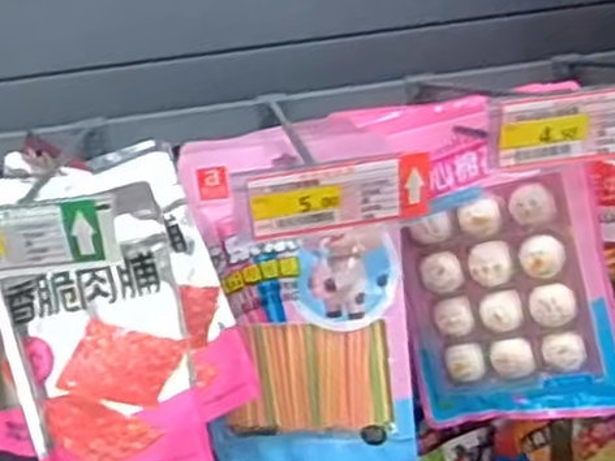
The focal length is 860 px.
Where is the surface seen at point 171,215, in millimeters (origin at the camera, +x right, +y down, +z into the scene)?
(-98, -10, 619)

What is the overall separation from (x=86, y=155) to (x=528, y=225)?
373 mm

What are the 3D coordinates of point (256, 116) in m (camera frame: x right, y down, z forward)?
(-0.045, -0.096, 0.749)

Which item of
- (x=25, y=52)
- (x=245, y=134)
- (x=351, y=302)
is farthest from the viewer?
(x=25, y=52)

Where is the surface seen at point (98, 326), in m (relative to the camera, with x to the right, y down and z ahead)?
(-0.138, 0.064, 0.557)

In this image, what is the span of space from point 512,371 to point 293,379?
183mm

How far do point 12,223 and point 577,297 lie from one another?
1.442 feet

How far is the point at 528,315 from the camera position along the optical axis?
69.2 cm

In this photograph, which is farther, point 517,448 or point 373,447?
point 517,448

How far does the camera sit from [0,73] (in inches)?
33.61

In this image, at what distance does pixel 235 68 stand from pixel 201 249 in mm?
282

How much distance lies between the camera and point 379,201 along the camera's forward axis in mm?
455

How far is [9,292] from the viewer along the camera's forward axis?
1.872 feet

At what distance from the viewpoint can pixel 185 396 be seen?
54.7 centimetres

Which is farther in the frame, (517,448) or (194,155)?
(517,448)

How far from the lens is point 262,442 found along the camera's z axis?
0.707 metres

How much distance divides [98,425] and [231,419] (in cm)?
18.7

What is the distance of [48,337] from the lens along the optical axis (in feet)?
1.831

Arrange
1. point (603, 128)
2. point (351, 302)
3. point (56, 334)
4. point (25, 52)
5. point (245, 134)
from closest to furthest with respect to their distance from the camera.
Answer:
point (603, 128), point (56, 334), point (351, 302), point (245, 134), point (25, 52)

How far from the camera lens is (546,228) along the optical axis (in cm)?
67.4

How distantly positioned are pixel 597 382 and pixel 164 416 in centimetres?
35.3

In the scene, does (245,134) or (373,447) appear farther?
(245,134)

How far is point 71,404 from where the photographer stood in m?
0.547
